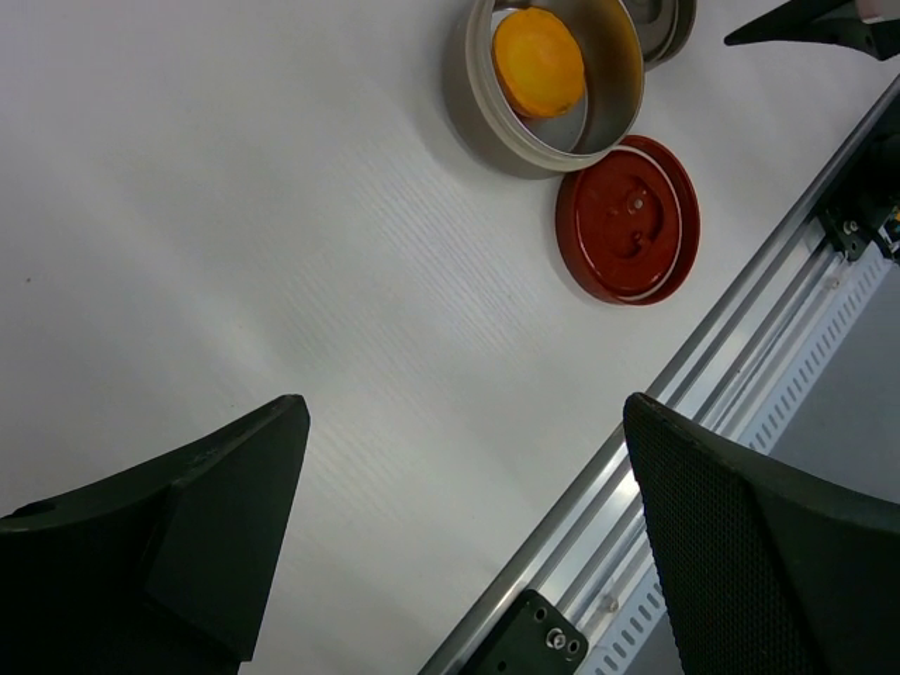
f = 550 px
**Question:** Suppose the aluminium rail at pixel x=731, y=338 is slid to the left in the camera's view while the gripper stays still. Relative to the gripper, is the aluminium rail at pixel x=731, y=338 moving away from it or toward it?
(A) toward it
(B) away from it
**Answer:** (A)

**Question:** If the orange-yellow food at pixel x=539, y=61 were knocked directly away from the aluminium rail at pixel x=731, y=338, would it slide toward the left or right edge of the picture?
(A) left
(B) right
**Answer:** (A)

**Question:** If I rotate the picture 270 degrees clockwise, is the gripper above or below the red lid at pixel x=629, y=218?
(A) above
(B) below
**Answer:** (B)

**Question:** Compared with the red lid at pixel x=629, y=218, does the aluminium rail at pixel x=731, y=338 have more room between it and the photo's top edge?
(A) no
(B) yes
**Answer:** (B)

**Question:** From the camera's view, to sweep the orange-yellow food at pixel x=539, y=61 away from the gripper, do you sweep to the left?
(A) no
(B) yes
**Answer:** (A)

